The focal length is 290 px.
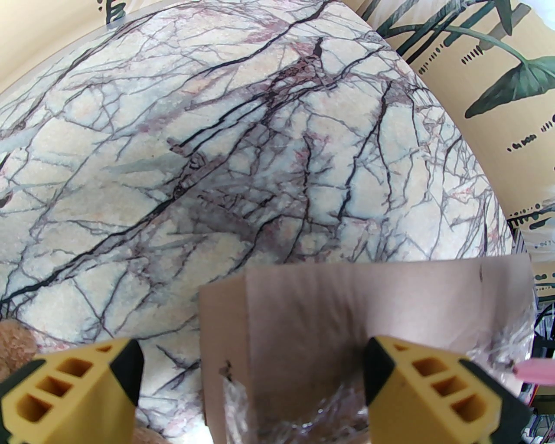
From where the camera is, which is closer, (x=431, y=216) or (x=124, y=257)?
(x=124, y=257)

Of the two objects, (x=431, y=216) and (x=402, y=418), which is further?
(x=431, y=216)

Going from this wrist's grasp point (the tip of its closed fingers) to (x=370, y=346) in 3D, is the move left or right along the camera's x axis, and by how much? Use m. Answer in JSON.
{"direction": "right", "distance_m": 0.046}

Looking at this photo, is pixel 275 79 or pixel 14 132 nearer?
pixel 14 132

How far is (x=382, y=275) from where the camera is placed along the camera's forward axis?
9.4 cm

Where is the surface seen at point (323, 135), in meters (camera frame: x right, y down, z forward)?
(0.078, -0.085, 0.303)

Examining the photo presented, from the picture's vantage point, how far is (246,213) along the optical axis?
25.8 centimetres

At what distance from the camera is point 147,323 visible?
0.700 ft

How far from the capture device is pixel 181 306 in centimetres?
22.4

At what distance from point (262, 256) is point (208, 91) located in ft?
0.570

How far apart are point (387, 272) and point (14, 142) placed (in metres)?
0.329

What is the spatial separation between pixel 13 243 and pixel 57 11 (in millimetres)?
261

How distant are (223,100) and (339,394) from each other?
27.3cm

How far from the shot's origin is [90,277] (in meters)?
0.209

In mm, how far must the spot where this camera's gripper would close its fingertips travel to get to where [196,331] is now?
146

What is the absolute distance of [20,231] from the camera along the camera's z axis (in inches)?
7.74

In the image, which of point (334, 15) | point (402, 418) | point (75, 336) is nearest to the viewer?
point (402, 418)

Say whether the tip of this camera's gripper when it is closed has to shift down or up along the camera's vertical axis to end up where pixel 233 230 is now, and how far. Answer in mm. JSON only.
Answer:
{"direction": "up", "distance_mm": 30}

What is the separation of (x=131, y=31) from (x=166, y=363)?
0.360 meters

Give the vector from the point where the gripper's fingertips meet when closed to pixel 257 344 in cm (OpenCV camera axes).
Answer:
(0.7, -0.8, -1.5)

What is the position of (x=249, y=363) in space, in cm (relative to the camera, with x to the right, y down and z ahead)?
(-0.1, 4.3, 7.6)

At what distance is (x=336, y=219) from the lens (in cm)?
28.2

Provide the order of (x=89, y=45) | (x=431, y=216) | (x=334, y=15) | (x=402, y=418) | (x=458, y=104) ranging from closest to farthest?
1. (x=402, y=418)
2. (x=89, y=45)
3. (x=431, y=216)
4. (x=334, y=15)
5. (x=458, y=104)

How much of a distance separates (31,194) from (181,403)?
0.759 ft

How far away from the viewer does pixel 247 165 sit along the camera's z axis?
27.0 centimetres

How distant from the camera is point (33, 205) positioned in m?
0.206

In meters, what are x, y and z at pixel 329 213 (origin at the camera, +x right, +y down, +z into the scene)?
(0.077, 0.000, 0.281)
